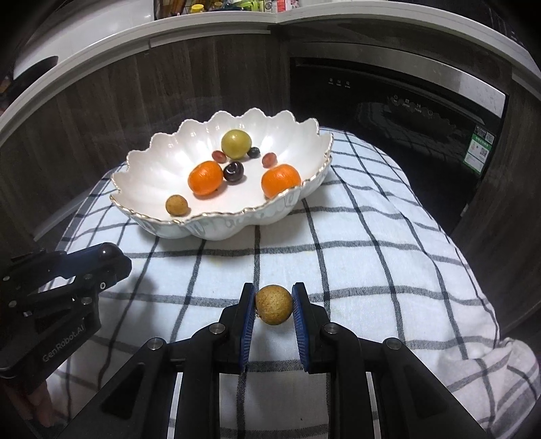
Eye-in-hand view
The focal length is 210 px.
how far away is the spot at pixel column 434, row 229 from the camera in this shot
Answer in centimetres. The depth is 19.8 centimetres.
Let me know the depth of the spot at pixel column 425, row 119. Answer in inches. Depth: 11.2 inches.
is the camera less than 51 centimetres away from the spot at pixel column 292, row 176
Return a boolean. true
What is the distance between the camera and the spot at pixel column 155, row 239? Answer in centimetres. About 21.7 centimetres from the camera.
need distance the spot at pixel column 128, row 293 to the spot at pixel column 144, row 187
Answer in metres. About 0.148 metres, straight-line.
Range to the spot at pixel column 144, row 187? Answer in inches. The spot at pixel column 144, row 187 sits about 9.6 inches away.
